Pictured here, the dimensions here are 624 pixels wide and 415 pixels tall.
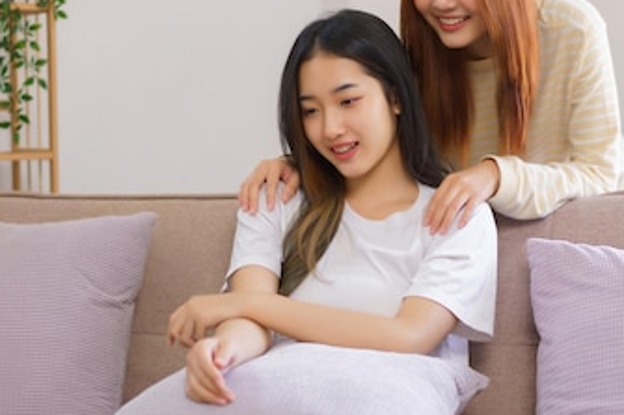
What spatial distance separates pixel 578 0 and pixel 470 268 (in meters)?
0.70

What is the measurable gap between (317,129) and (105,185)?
6.64ft

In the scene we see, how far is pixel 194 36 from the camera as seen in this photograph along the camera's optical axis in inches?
172

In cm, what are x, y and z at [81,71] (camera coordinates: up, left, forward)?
(36, 62, 426)

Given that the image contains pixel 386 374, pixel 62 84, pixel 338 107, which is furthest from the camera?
pixel 62 84

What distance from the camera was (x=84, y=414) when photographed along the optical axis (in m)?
2.33

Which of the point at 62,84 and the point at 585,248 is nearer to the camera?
the point at 585,248

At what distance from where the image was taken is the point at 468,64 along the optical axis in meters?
2.64

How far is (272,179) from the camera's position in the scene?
2.41 m

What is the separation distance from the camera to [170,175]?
4343 millimetres

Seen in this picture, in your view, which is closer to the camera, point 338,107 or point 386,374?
point 386,374

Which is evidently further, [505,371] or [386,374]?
[505,371]

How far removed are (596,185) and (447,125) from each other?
265 millimetres

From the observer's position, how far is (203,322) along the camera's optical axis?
2.18 m

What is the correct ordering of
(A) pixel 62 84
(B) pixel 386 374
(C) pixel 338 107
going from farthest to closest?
(A) pixel 62 84 → (C) pixel 338 107 → (B) pixel 386 374

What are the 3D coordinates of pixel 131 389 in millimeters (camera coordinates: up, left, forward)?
(-285, 281, 2474)

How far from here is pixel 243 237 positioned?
238 cm

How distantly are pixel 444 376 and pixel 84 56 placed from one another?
2421 mm

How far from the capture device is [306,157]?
240 cm

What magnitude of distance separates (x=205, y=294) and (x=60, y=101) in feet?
6.52

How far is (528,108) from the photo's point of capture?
255cm

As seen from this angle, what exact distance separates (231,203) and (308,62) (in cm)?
30

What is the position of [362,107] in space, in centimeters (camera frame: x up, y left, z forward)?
(15, -7, 231)
